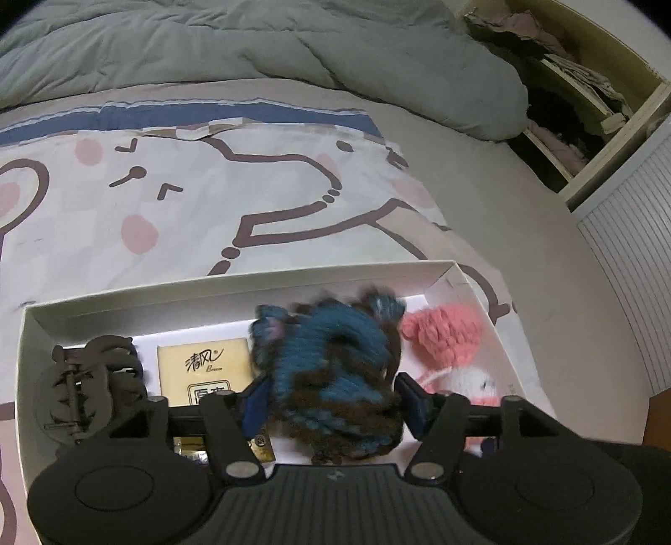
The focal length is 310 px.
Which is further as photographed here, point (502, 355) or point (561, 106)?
point (561, 106)

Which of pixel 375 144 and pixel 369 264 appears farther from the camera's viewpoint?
pixel 375 144

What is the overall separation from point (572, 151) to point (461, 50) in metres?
0.505

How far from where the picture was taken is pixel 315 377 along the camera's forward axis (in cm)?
12.6

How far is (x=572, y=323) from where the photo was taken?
44.4 cm

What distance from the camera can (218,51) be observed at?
360mm

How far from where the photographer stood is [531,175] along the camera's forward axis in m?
0.763

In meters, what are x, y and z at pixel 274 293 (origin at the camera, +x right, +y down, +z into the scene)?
(-0.038, -0.008, 0.197)

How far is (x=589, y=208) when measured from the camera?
27.60 inches

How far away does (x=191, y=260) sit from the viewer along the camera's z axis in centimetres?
21.7

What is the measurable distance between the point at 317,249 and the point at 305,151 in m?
0.148

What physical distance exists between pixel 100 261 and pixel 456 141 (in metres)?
0.729

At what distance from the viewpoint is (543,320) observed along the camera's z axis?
0.402m

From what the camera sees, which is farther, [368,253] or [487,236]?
[487,236]

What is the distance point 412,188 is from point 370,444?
33.5 cm

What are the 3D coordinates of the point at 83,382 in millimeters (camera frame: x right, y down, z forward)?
(-117, 36, 108)

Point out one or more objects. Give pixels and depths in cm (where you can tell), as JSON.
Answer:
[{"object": "white box", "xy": [235, 289], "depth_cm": 17.9}, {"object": "yellow tissue pack", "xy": [201, 364], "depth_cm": 15.7}, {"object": "open wardrobe", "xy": [578, 105]}, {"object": "cartoon-print sheet", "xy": [167, 196], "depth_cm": 23.5}, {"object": "grey duvet", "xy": [251, 45], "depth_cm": 38.1}]

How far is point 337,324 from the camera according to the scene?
0.132 metres
